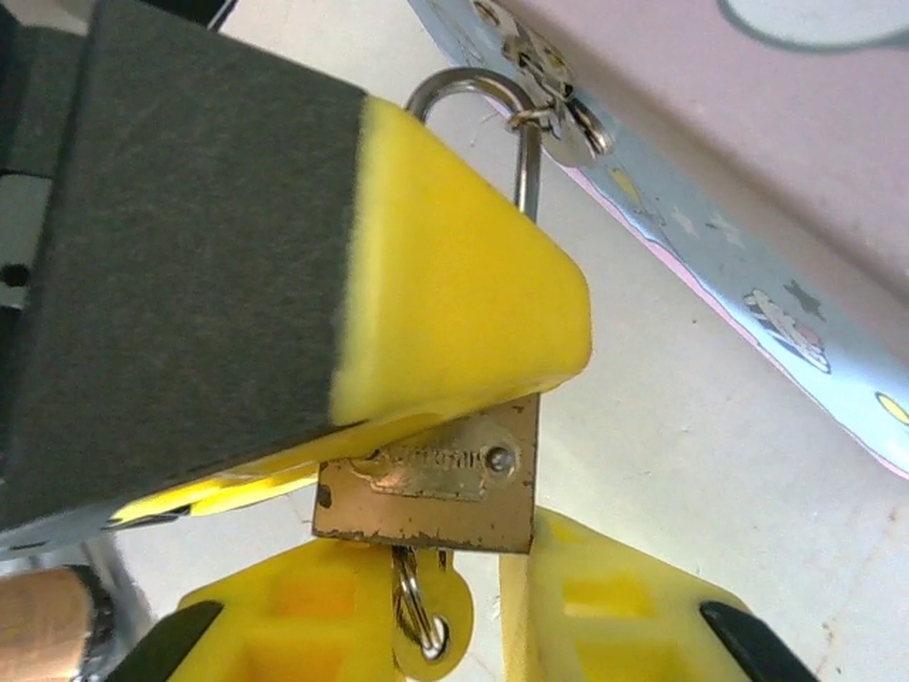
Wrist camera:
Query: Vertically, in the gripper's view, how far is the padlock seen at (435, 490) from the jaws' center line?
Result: up by 0.8 in
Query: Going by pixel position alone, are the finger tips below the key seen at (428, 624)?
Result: no
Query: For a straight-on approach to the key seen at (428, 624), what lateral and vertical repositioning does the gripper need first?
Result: left by 0.2 in; down by 0.1 in
